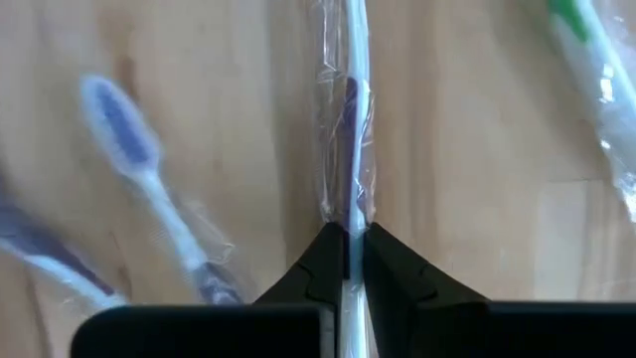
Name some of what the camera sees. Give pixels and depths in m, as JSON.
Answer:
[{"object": "wrapped toothbrush", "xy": [350, 149], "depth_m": 0.101}]

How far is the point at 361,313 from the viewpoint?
0.103 metres

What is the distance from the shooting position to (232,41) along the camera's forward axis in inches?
3.97

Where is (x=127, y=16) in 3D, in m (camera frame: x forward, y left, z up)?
(0.100, 0.062, 0.051)

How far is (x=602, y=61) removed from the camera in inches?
3.85

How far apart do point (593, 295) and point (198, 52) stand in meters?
0.158

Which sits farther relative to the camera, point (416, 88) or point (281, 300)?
point (416, 88)

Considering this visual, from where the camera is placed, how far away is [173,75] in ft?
0.335

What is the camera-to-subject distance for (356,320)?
0.103 m

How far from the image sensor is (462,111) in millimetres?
104

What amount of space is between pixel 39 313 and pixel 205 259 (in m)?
0.062

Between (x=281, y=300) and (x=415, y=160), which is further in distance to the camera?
(x=415, y=160)

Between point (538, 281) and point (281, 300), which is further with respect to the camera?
point (538, 281)

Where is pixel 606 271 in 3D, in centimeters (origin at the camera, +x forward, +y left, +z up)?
(11.1, -9.8, -3.3)

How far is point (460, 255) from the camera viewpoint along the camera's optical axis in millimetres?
110

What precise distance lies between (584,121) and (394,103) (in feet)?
0.206

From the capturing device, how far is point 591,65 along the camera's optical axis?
0.324 ft
